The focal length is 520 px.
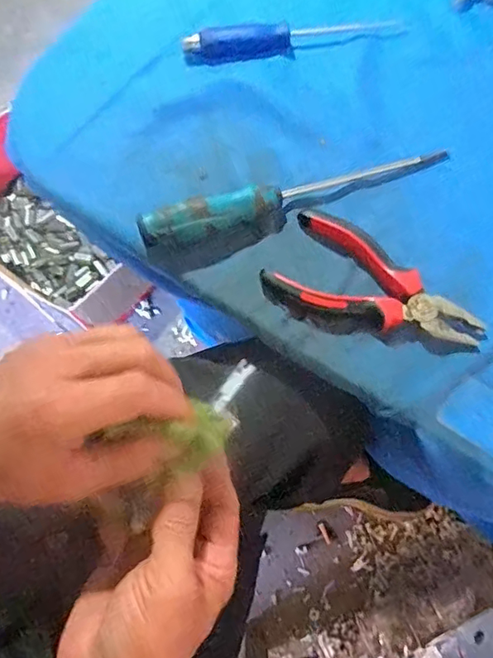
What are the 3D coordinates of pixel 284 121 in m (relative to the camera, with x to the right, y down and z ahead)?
(0.032, -0.169, 0.437)

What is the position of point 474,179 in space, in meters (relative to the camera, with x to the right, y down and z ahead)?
(0.184, -0.119, 0.415)

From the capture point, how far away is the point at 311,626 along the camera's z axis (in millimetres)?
874

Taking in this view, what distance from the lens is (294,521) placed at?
93.3 centimetres

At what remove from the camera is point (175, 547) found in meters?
0.270

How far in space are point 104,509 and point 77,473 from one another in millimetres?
45

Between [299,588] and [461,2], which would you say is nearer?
[461,2]

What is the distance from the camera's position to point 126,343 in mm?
271

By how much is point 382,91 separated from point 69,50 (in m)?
0.266

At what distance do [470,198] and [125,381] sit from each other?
12.26 inches

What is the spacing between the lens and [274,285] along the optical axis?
37.9cm

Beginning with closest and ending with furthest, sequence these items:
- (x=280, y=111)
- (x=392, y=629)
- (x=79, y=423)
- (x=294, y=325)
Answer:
(x=79, y=423)
(x=294, y=325)
(x=280, y=111)
(x=392, y=629)

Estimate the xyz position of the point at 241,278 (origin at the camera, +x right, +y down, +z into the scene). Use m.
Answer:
(-0.003, -0.037, 0.390)

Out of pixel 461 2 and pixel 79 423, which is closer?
pixel 79 423

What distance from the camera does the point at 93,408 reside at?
24.3 centimetres

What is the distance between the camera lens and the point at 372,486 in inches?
30.79

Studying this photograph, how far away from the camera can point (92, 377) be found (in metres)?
0.254

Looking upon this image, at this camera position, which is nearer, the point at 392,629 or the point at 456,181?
the point at 456,181

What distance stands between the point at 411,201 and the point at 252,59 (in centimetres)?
18.3

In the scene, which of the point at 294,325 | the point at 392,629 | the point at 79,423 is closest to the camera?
the point at 79,423

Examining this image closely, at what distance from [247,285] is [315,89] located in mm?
188

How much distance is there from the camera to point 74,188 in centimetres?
42.8

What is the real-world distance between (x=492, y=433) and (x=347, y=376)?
0.107m
